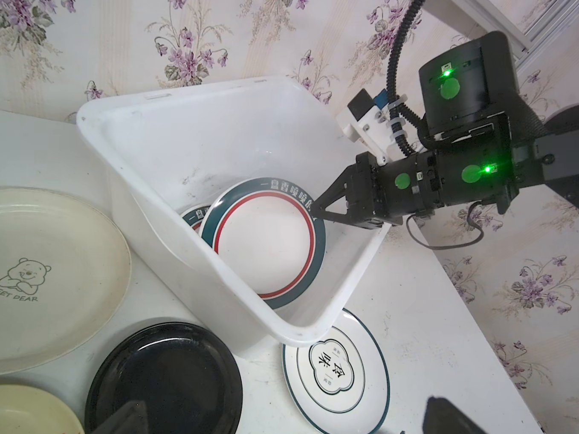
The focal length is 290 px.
**Question:** is the gripper left of the black plate at (172, 366)? (yes/no)
**Answer:** No.

**Question:** Which side is the bear-print cream plate at (7, 265) on compared to the black plate at (172, 366) in the image, right or left?
**Answer:** Left.

**Question:** Is the bear-print cream plate at (7, 265) located up or down from the black plate at (172, 366), as seen in the picture?
**Answer:** Up.

**Question:** do the fingertips overshoot the bear-print cream plate at (7, 265) when the gripper goes 10 inches forward? (yes/no)
**Answer:** Yes.

